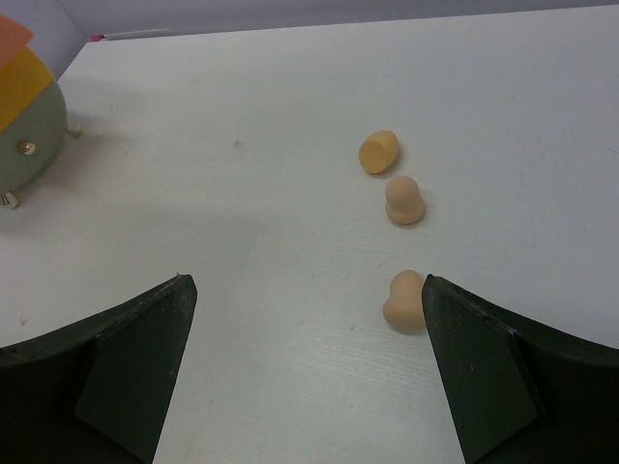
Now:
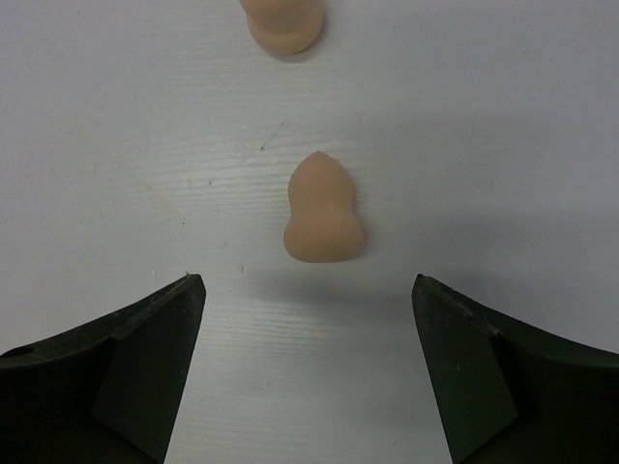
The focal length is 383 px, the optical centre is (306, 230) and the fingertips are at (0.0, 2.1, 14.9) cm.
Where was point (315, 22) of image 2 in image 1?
[420, 211]
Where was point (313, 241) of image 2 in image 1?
[401, 308]
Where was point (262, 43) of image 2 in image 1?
[390, 217]
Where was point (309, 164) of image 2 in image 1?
[404, 271]
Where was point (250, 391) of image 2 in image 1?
[338, 408]
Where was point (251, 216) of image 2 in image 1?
[365, 299]
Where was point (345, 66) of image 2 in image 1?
[432, 234]
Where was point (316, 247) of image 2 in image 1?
[402, 312]
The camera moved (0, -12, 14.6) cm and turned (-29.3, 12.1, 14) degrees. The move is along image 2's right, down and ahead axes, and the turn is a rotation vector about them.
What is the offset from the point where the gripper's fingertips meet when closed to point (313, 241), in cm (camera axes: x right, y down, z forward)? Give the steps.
In image 1: (401, 308)
Lens distortion: small
With the camera's turn undone = (401, 308) rotated by (29.3, -12.1, -14) degrees = (311, 93)
Disparity in y = 93 - 241 = -148 px
Pixels from centre = 93 - 230 = -137 px
Depth = (focal length * move down - pixels from centre * move ahead) / disparity = (383 * (-12) - (-137) * 14.6) / (-148) = (-4596 - (-2000.2)) / (-148) = -2595.8 / (-148) = 17.5 cm
Right of the camera = (x - centre x) * depth / focal length = (313 - 306) * 17.5 / 383 = 0.3 cm
Down from the camera = (y - centre y) * depth / focal length = (241 - 230) * 17.5 / 383 = 0.5 cm
From the fingertips = (right, down, depth) - fingertips = (0.3, 0.5, 17.5) - (0.0, 2.1, 14.9) = (0.3, -1.6, 2.6) cm
Between the fingers? no
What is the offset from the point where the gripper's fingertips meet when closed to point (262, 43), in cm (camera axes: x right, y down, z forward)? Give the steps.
In image 1: (390, 217)
Lens distortion: small
With the camera's turn undone = (390, 217) rotated by (29.3, -12.1, -14) degrees = (281, -12)
Disparity in y = -12 - 43 = -55 px
Pixels from centre = -12 - 230 = -242 px
Depth = (focal length * move down - pixels from centre * move ahead) / disparity = (383 * (-12) - (-242) * 14.6) / (-55) = (-4596 - (-3533.2)) / (-55) = -1062.8 / (-55) = 19.3 cm
Right of the camera = (x - centre x) * depth / focal length = (262 - 306) * 19.3 / 383 = -2.2 cm
Down from the camera = (y - centre y) * depth / focal length = (43 - 230) * 19.3 / 383 = -9.4 cm
From the fingertips = (right, down, depth) - fingertips = (-2.2, -9.4, 19.3) - (0.0, 2.1, 14.9) = (-2.2, -11.5, 4.4) cm
Between the fingers? no
